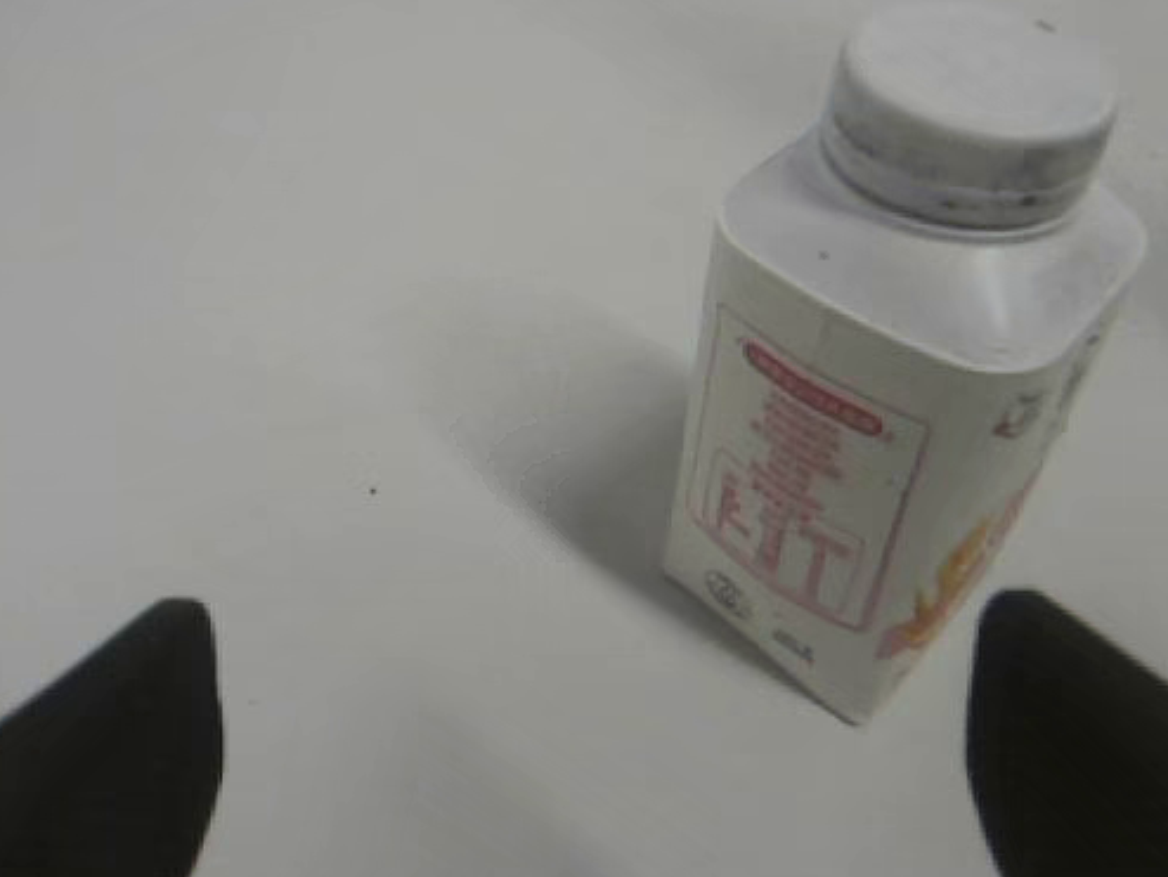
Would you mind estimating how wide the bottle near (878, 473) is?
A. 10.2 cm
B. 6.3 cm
B

